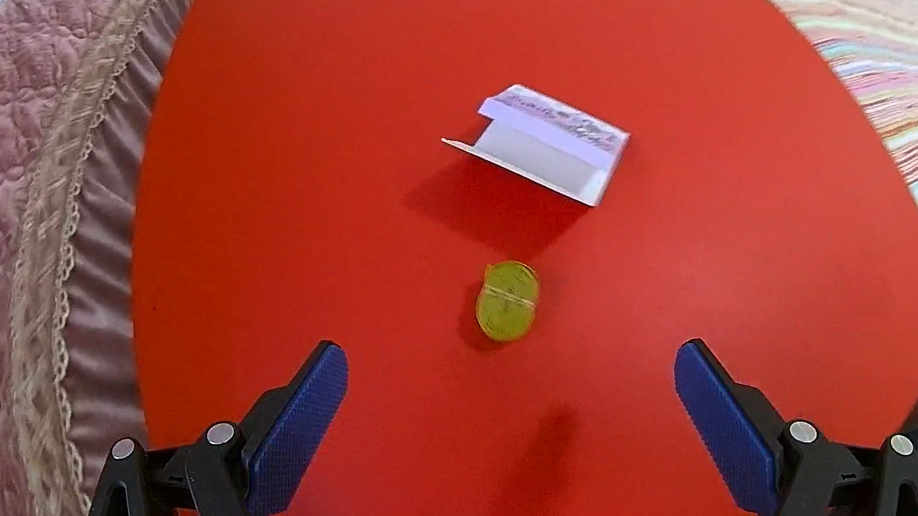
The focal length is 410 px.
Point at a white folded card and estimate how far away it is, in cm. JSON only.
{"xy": [547, 146], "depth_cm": 18.7}
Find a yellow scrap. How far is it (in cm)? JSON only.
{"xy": [507, 301], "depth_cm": 14.7}
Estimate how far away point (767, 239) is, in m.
0.179
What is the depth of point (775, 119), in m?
0.215
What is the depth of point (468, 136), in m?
0.193
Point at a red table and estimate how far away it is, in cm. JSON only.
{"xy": [349, 66], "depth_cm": 21.1}
